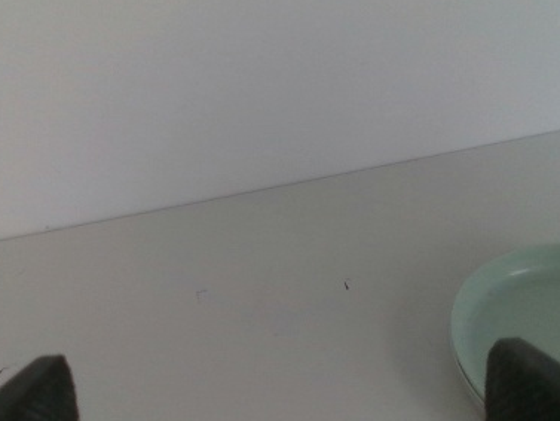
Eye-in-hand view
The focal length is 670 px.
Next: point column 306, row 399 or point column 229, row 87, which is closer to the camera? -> point column 306, row 399
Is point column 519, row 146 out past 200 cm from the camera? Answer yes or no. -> no
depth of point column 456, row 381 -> 46.3 cm
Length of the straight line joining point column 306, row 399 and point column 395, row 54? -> 31.0 cm
